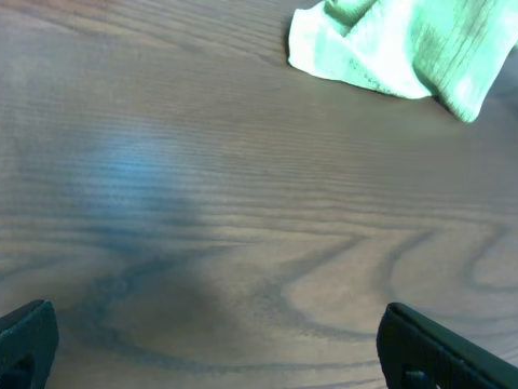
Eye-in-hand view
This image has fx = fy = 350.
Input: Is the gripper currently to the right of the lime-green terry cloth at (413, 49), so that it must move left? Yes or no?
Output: No
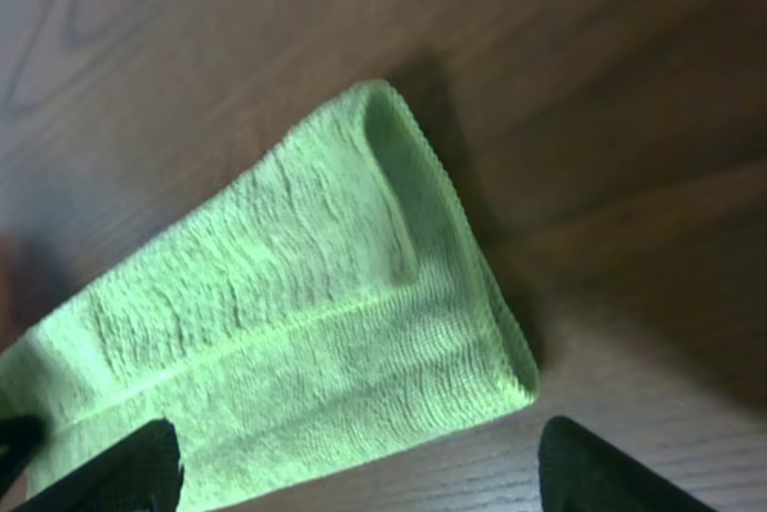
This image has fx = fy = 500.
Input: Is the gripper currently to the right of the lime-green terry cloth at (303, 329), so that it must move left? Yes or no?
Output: Yes
